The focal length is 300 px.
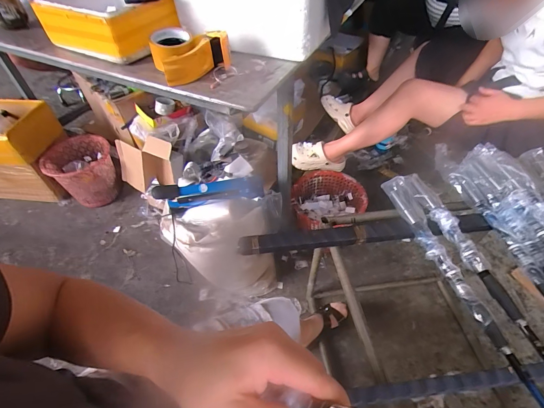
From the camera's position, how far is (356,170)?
1.58 meters

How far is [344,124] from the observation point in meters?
1.43

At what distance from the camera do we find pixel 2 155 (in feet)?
4.10

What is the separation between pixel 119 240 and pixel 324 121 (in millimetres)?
1220

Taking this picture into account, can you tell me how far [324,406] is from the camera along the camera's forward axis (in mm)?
198

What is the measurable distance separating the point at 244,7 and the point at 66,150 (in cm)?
105.7

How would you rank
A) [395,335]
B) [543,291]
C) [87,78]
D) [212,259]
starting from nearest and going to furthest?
[543,291] < [212,259] < [395,335] < [87,78]

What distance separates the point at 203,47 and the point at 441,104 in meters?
0.74

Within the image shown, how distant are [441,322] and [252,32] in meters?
1.21

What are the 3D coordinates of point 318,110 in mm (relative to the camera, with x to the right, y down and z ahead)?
(263, -525, 1677)

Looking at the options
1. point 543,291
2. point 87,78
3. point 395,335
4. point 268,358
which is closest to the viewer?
point 268,358

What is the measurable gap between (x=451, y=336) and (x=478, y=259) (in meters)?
0.57

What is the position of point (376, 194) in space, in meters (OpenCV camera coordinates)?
(0.498, -0.046, 1.431)

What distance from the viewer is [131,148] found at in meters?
1.25

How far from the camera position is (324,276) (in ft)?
3.82

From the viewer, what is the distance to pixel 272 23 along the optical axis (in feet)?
3.05

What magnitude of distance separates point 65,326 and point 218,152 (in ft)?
3.34

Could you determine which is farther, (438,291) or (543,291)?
(438,291)

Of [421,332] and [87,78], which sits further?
[87,78]

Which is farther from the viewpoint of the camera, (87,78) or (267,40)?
(87,78)

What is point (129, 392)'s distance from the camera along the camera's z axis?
409 millimetres

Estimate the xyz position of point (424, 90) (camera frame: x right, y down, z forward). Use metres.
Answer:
(0.470, -0.350, 0.922)

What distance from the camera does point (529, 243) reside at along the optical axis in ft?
2.11
